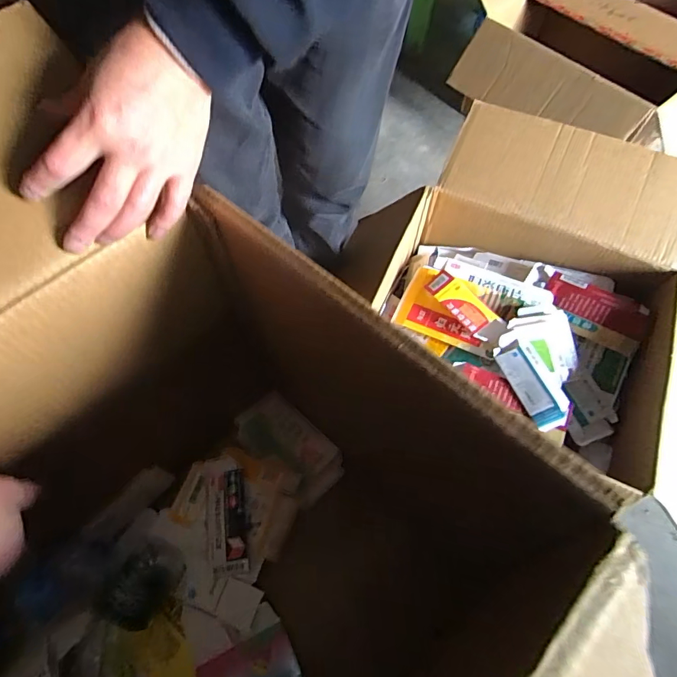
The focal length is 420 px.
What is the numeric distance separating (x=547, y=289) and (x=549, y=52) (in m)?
0.724

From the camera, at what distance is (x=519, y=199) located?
79.9cm

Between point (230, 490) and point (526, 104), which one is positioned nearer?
point (230, 490)

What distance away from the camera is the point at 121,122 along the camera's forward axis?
28.6 cm

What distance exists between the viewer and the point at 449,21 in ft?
5.270

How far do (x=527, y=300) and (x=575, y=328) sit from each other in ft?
0.315

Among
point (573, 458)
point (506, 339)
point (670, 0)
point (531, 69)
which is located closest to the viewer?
point (573, 458)

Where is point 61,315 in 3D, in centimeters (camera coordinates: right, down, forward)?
(-22.7, -1.9, 34.0)

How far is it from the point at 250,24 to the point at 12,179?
0.685 ft

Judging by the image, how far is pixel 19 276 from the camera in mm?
313

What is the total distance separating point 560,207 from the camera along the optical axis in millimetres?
779

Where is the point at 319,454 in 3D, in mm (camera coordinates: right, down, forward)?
(-26, 161, 574)

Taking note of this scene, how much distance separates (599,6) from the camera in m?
1.201

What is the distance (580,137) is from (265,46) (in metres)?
0.747

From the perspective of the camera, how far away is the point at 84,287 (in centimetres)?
34.2

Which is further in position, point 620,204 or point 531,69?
point 531,69

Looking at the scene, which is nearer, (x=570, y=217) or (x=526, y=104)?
(x=570, y=217)

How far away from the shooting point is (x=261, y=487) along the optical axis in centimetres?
54.6

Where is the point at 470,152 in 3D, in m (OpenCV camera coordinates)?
(0.254, -0.359, 0.831)

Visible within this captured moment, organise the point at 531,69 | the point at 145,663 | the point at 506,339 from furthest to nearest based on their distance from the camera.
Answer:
the point at 531,69
the point at 506,339
the point at 145,663

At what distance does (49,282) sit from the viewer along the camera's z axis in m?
0.322

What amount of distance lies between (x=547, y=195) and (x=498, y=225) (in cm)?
9.6

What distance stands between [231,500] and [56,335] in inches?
11.28
